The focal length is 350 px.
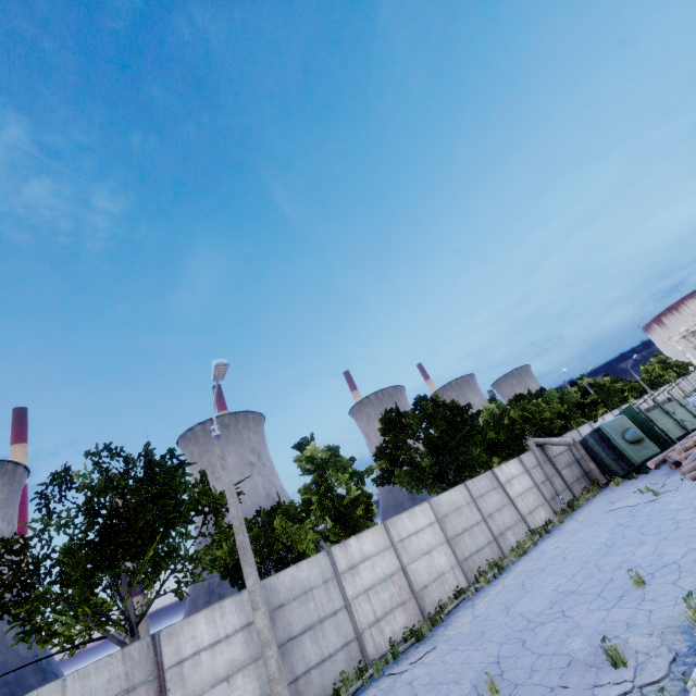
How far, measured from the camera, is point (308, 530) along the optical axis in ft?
53.5

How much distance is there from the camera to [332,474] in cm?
1680

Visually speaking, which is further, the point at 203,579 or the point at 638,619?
the point at 203,579

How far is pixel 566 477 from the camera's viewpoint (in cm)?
2281

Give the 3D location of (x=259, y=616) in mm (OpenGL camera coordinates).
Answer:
(-2509, -7589, -9852)

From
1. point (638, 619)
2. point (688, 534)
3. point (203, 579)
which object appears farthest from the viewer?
point (203, 579)

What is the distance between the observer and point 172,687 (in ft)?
30.3

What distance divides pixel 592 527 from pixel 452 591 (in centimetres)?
667

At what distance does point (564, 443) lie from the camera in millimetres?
23312

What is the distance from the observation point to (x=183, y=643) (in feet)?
32.2

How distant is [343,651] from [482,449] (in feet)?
58.0

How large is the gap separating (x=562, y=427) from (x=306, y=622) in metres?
26.5

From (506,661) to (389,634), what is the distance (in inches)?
226

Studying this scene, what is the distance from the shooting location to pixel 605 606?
27.5 feet

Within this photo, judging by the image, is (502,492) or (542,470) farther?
(542,470)

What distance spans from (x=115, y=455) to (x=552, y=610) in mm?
15822

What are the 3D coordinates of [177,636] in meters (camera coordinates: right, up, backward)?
(-4.82, -8.17, -9.85)

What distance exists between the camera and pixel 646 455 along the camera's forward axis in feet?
67.6

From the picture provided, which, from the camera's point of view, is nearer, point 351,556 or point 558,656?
point 558,656

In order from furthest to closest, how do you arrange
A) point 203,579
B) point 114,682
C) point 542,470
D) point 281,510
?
1. point 542,470
2. point 281,510
3. point 203,579
4. point 114,682

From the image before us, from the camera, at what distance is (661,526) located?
1151cm

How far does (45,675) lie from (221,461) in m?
81.5

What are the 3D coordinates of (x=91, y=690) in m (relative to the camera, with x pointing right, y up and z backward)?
(-6.33, -8.45, -8.60)
